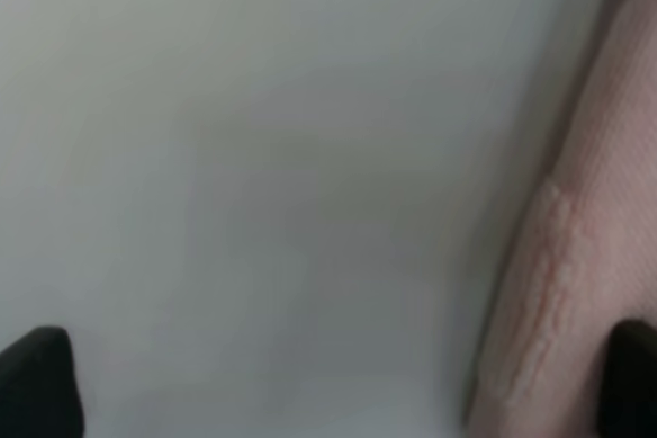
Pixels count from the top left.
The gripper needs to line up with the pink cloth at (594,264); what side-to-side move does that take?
The arm's lateral step to align the jaws with the pink cloth at (594,264) is 39 mm to the right.
